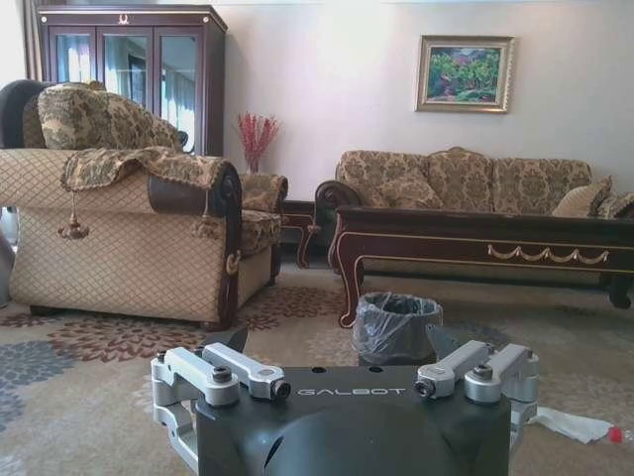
> Measure how far the surface at (x=240, y=48) and the surface at (x=233, y=102) are from each other. Use metres.
0.51 m.
> Which one is farther, camera-wise: the surface at (x=311, y=310) or the surface at (x=470, y=287)?
The surface at (x=470, y=287).
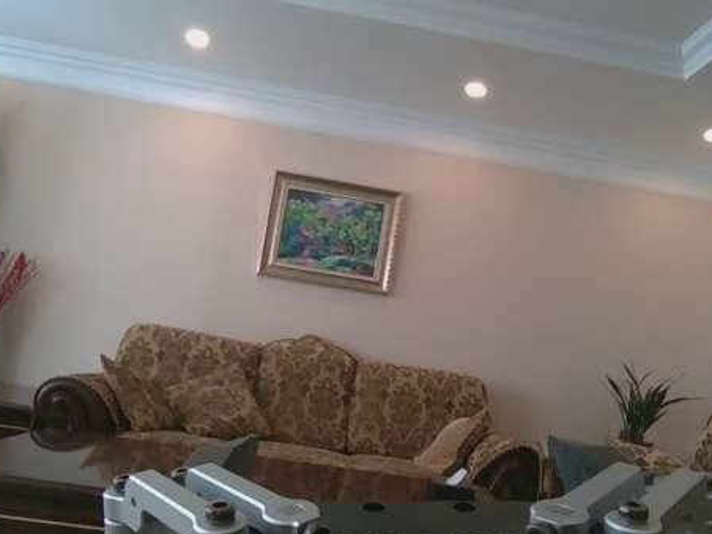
> Measure how far the surface at (x=248, y=123) and the surface at (x=569, y=163) are from each other. Use metres.
2.08 m.
> Which one is farther, camera-wise: the surface at (x=462, y=441) or the surface at (x=248, y=123)?
The surface at (x=248, y=123).
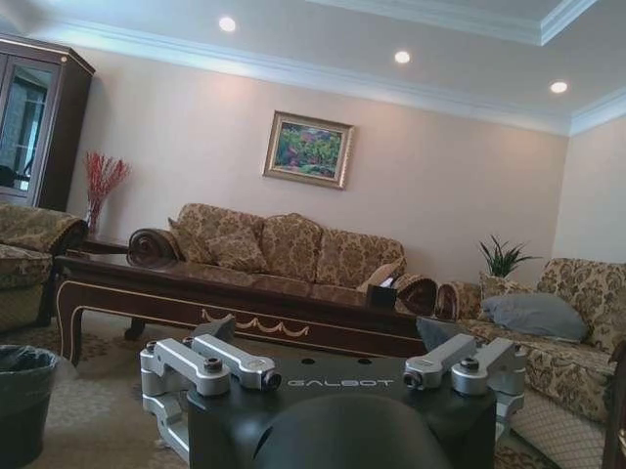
> Measure how far the surface at (x=422, y=150) and the surface at (x=486, y=84) are from each other. Use metres.
0.83 m.
> Which one is farther, camera-wise: the surface at (x=173, y=303) or the surface at (x=422, y=150)?
The surface at (x=422, y=150).
